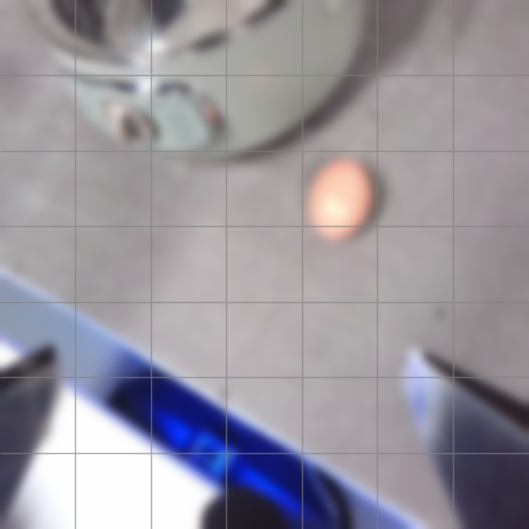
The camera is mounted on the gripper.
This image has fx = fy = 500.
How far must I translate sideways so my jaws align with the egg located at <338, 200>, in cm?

About 7.3 cm right.

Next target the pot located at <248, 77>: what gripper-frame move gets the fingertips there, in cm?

The move is 0.9 cm right, 6.8 cm up and 22.3 cm forward.

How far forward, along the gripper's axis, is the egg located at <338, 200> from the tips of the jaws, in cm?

About 22.4 cm.

